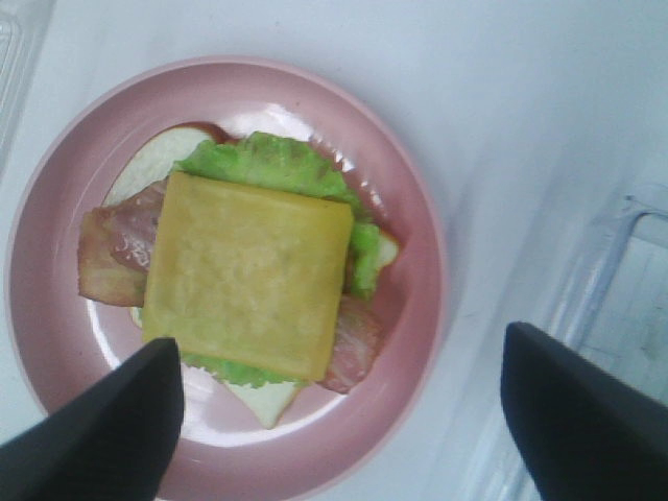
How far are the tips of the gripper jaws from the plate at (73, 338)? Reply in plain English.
The Euclidean distance from the gripper fingertips to the plate at (73, 338) is 19.7cm.
